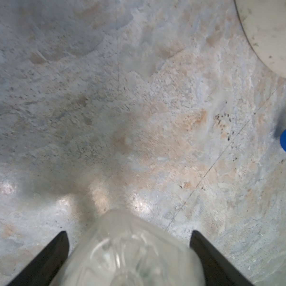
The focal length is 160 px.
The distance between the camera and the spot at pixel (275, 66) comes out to 161 mm.
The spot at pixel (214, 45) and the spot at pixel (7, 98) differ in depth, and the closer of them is the spot at pixel (7, 98).
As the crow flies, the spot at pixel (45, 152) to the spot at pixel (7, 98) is 38 mm.
